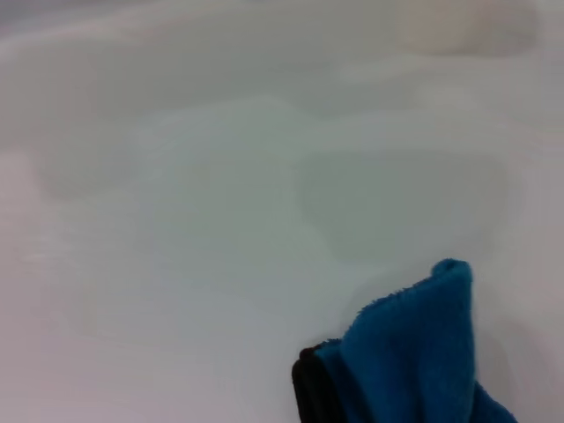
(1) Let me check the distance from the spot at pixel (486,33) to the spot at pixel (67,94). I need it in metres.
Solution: Around 0.238 metres.
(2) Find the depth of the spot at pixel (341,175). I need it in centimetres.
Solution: 26.7 centimetres, roughly.
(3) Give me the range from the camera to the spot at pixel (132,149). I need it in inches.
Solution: Approximately 11.0 inches.
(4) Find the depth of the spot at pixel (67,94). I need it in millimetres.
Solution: Approximately 300 millimetres.
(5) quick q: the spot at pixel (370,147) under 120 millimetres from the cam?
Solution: No.
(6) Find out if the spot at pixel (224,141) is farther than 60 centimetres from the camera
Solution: No.
